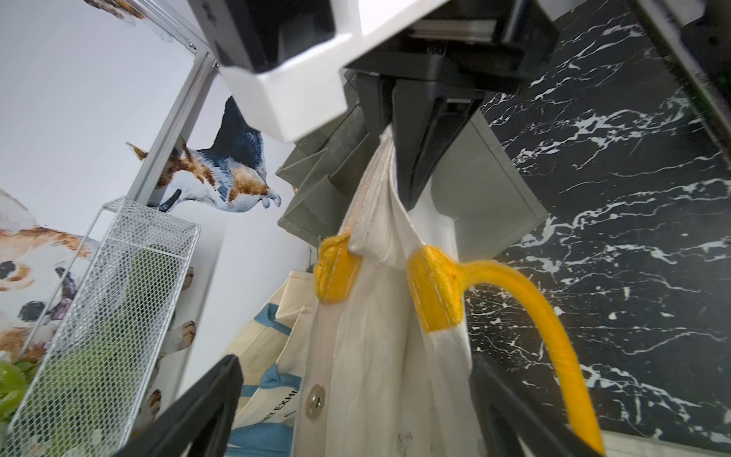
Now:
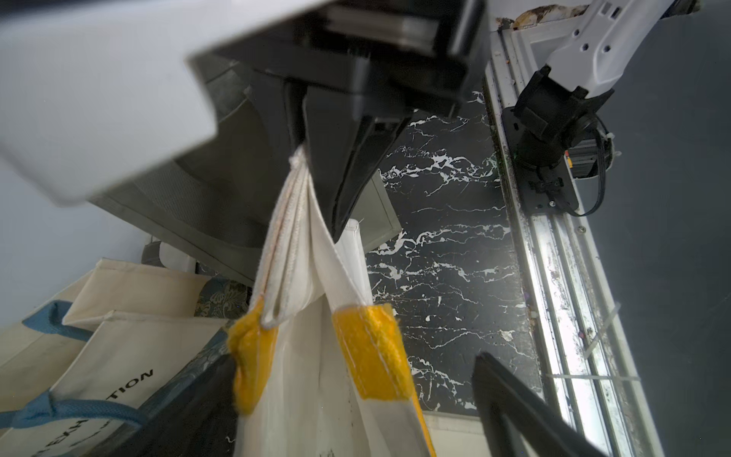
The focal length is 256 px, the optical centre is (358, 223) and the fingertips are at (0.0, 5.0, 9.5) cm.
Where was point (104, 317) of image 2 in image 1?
[300, 311]
